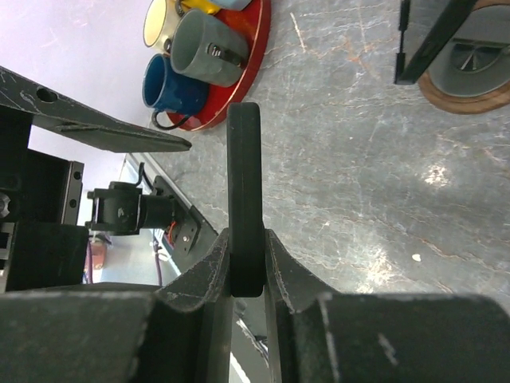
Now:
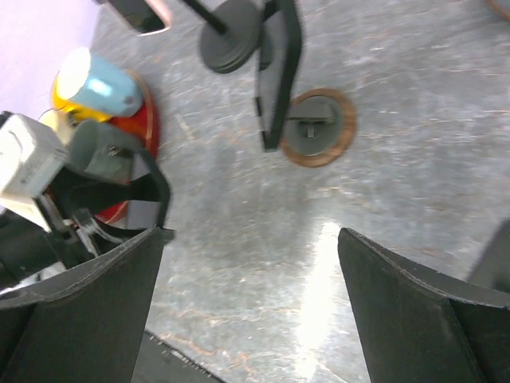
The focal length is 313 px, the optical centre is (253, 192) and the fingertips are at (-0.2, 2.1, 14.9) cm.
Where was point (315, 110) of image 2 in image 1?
[490, 31]
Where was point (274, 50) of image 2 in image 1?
out of view
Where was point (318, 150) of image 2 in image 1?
[473, 91]
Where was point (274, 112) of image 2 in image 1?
[430, 30]
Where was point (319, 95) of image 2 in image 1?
[504, 4]
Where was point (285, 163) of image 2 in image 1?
[417, 100]
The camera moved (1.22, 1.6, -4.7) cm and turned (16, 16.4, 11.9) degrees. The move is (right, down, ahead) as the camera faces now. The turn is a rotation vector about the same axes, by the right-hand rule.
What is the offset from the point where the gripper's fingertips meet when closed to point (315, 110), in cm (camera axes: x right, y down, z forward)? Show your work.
Match in image 1: (490, 31)
Lens distortion: too large to triangulate
Depth by eye: about 32.5 cm
Right of the camera = (x - centre x) * depth / focal length = (315 - 253) * 32.5 / 313 = 6.4 cm
Down from the camera = (y - centre y) * depth / focal length = (110 - 192) * 32.5 / 313 = -8.5 cm
From the fingertips = (right, down, depth) - fingertips = (6.4, -8.5, 32.5) - (-0.2, 2.1, 14.9) = (6.6, -10.6, 17.6) cm
If I closed now, would that point be between the fingertips? no
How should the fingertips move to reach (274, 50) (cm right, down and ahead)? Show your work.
Match in image 1: out of view, so can't triangulate
Depth by eye: about 22.0 cm
Right of the camera = (x - centre x) * depth / focal length = (274 - 253) * 22.0 / 313 = 1.5 cm
Down from the camera = (y - centre y) * depth / focal length = (50 - 192) * 22.0 / 313 = -10.0 cm
From the fingertips = (right, down, depth) - fingertips = (1.5, -10.0, 22.0) - (-0.2, 2.1, 14.9) = (1.7, -12.1, 7.1) cm
If I closed now, would that point be between the fingertips? no
